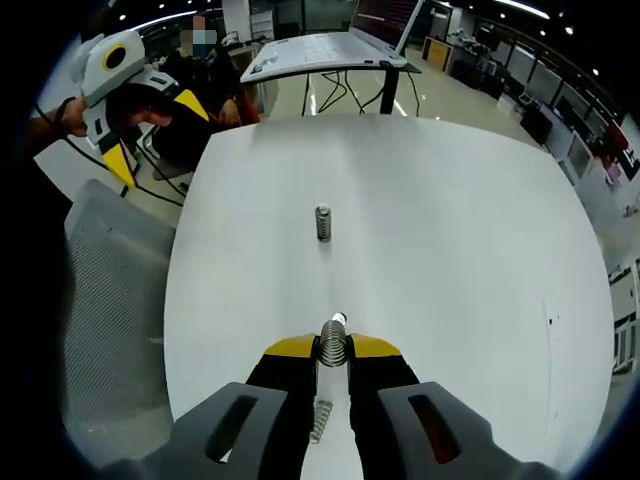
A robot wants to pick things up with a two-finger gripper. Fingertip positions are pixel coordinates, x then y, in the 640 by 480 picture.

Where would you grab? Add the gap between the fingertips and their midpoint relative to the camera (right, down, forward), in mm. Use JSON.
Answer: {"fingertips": [[307, 226], [339, 226]], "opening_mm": 35, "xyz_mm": [-5, -19, 230]}

